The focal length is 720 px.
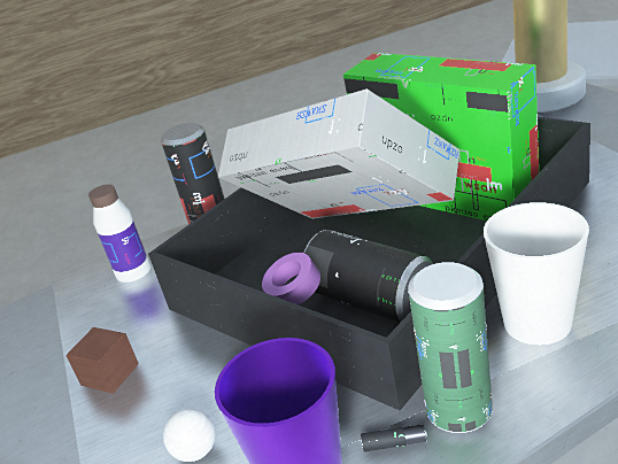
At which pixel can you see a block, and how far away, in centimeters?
(102,360), 66.9 centimeters

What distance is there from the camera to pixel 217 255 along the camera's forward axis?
2.681 ft

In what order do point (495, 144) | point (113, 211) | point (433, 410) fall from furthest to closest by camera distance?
point (113, 211) > point (495, 144) > point (433, 410)

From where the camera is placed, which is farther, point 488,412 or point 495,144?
point 495,144

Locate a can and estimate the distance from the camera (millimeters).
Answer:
(452, 346), 518 millimeters

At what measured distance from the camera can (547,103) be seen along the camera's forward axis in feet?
3.266

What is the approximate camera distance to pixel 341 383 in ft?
2.091

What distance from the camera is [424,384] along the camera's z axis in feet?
1.842

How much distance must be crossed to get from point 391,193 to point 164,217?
6.486 feet

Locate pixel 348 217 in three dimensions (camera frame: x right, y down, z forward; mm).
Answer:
(48, -17, 868)

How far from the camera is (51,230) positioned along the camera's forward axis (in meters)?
2.714

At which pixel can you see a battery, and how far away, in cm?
(393,438), 56.4 cm

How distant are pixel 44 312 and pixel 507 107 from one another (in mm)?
556

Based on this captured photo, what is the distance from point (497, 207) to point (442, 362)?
0.304m

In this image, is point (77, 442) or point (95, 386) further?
point (95, 386)

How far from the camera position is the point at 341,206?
2.669 feet

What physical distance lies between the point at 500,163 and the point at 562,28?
0.330m

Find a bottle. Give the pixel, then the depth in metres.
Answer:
(118, 234), 0.813 metres

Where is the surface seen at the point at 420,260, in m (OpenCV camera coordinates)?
(0.103, 0.026, 0.663)

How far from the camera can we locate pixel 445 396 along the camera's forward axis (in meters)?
0.548

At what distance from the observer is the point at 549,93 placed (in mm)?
987
